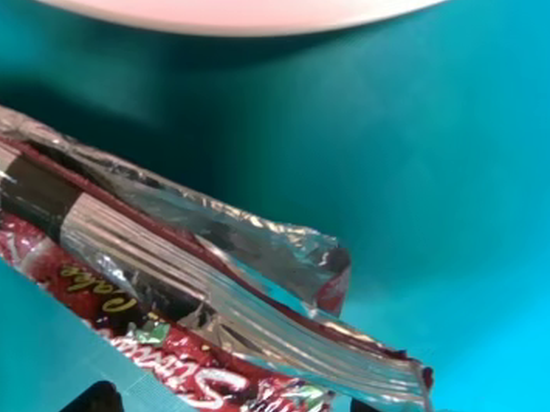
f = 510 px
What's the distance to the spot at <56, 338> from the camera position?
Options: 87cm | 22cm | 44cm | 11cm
11cm
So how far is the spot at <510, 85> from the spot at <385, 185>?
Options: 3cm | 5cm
3cm
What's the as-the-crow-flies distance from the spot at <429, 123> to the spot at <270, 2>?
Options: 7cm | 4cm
4cm
